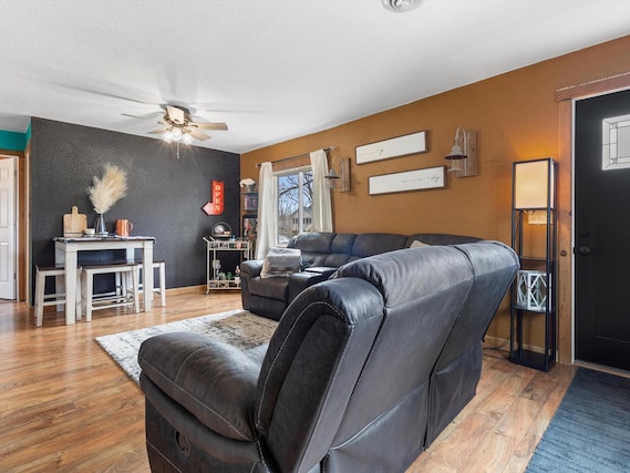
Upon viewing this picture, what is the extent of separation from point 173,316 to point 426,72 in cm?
371

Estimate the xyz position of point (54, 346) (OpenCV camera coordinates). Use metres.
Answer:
(-2.28, 0.96, 3.08)

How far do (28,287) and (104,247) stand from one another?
146 cm

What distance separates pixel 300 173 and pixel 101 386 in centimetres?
387

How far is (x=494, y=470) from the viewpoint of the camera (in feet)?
4.81

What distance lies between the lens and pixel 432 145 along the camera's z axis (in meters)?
3.52

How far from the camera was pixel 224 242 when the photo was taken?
5.67m

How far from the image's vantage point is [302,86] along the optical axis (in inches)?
133

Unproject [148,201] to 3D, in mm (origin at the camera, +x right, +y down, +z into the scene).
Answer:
(-2514, -540, 5276)

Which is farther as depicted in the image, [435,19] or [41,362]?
[41,362]

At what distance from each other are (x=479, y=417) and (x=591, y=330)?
4.62 feet

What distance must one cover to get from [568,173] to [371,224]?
6.76ft

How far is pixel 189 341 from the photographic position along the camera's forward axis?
1.24 metres

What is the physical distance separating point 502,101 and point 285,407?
3200 mm

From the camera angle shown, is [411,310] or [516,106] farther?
[516,106]

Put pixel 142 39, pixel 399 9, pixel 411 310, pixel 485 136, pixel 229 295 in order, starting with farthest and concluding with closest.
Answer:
pixel 229 295 → pixel 485 136 → pixel 142 39 → pixel 399 9 → pixel 411 310

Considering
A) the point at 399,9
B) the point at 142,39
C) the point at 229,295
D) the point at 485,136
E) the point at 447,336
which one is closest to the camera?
the point at 447,336

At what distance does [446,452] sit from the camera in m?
1.59

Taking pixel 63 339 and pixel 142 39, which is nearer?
pixel 142 39

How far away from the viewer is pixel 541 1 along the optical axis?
205cm

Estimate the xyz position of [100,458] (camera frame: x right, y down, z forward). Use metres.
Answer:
(-0.98, 1.01, 1.59)

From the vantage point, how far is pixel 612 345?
246 centimetres

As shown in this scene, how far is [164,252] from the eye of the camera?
5.46 m
